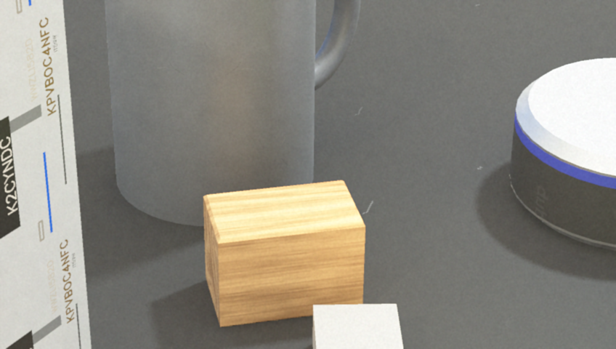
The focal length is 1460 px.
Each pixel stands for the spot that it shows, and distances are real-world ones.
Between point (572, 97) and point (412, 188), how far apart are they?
0.065 meters

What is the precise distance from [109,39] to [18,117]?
0.586 ft

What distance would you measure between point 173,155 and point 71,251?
14.5 centimetres

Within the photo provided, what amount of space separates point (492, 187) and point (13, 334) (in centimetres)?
23.3

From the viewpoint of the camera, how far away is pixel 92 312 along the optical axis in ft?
1.506

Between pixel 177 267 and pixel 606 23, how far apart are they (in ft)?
0.856

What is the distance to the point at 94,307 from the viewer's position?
1.513ft

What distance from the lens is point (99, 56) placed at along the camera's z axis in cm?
61.5

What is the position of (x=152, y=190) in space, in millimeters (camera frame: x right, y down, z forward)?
(-53, 6, 502)

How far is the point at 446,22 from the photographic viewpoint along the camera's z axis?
64.7cm

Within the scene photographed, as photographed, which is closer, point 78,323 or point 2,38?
point 2,38

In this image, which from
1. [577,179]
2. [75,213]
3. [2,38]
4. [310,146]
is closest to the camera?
[2,38]

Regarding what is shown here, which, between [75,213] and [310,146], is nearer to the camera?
[75,213]

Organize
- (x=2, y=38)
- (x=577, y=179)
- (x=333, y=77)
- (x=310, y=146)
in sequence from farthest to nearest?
(x=333, y=77)
(x=310, y=146)
(x=577, y=179)
(x=2, y=38)

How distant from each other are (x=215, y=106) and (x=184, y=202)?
0.039 metres

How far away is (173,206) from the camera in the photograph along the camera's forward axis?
501 millimetres

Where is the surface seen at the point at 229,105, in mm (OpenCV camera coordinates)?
(-26, -22, 479)

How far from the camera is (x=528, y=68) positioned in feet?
1.997

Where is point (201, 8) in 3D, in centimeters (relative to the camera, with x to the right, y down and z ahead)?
(-3.4, -5.2, 46.1)

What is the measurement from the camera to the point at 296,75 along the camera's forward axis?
0.489m

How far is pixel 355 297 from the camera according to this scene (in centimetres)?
45.7

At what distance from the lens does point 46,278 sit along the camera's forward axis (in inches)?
13.48
